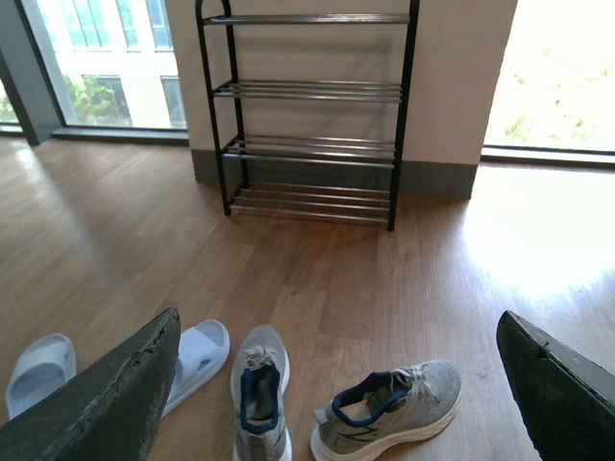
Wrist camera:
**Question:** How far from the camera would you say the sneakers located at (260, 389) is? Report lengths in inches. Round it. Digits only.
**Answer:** 22

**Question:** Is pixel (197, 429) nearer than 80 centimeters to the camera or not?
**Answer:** yes

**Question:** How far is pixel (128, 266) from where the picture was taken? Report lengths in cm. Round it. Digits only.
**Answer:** 97

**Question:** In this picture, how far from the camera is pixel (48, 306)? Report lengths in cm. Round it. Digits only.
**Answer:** 85

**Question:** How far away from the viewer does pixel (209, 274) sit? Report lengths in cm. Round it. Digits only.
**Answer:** 94

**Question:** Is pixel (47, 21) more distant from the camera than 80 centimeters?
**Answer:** yes

